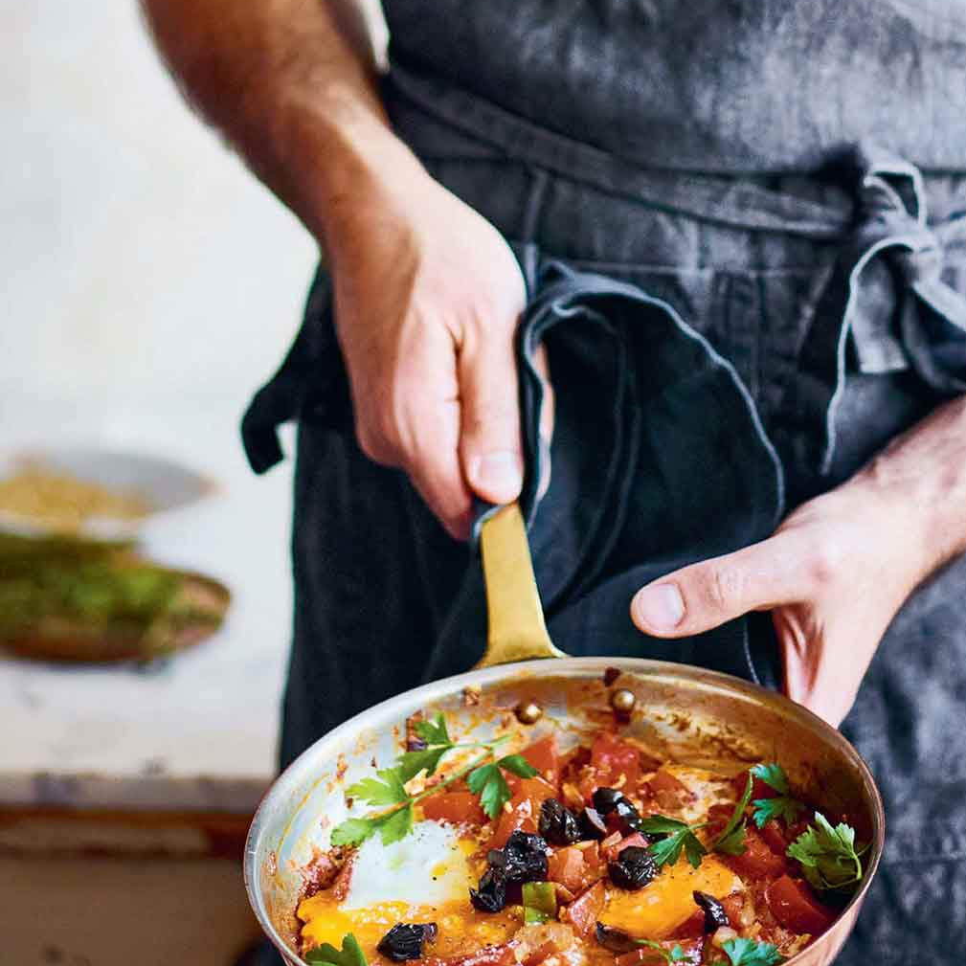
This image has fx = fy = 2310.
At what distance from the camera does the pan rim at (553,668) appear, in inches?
From the viewpoint of this photo, the pan rim at (553,668) is 30.8 inches away.
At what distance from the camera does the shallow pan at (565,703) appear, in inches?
From the viewpoint of this photo, the shallow pan at (565,703) is 31.3 inches away.
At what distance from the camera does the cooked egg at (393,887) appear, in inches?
From the viewpoint of this photo, the cooked egg at (393,887) is 29.8 inches away.
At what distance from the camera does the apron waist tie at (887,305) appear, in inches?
From the viewpoint of this photo, the apron waist tie at (887,305) is 33.8 inches away.
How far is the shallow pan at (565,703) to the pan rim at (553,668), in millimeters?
From the shallow pan at (565,703) to the pan rim at (553,668) it is 18 millimeters.
